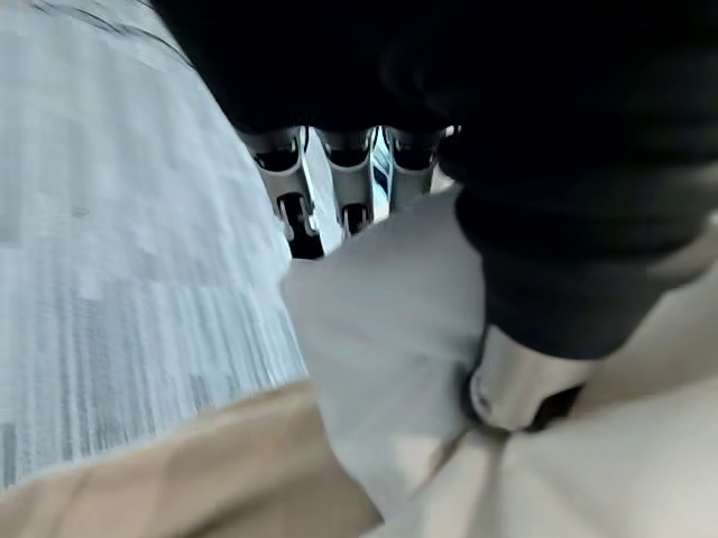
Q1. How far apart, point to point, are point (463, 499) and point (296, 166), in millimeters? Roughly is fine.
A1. about 121 mm

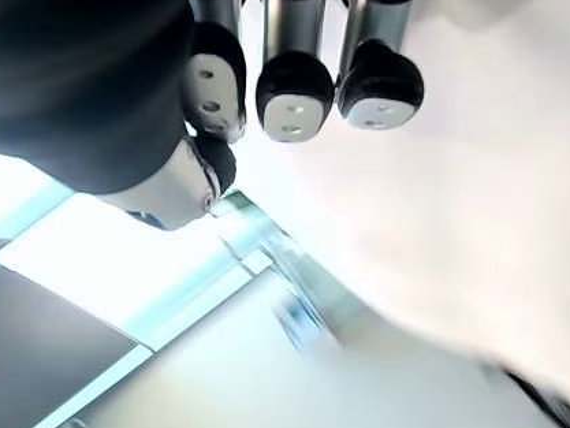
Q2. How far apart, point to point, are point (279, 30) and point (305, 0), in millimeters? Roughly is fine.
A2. about 11 mm

